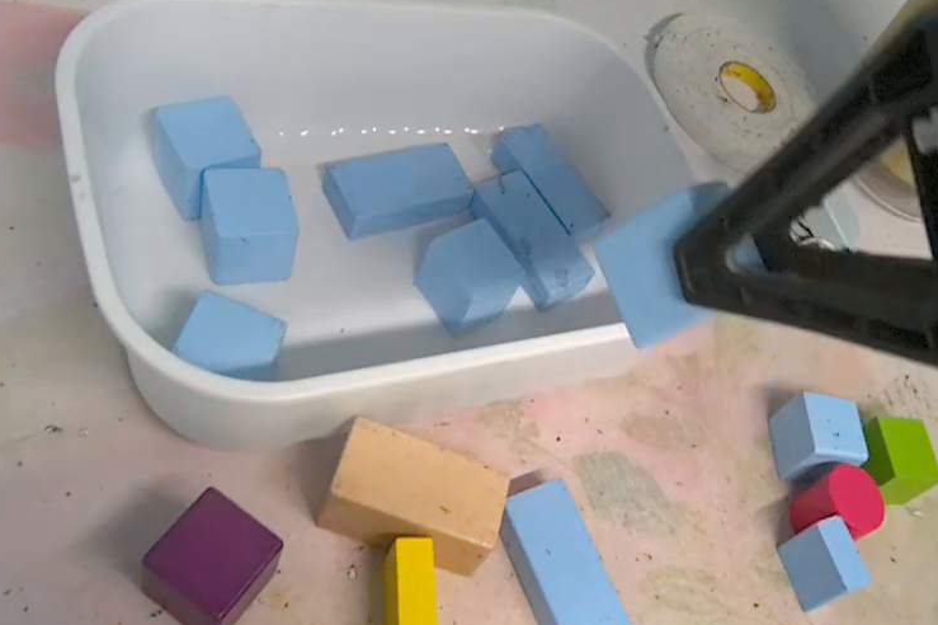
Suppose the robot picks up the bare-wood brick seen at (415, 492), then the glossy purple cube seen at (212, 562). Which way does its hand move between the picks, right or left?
left

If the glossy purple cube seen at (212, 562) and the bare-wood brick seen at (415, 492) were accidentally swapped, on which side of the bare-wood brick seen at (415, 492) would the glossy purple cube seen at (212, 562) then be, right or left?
right

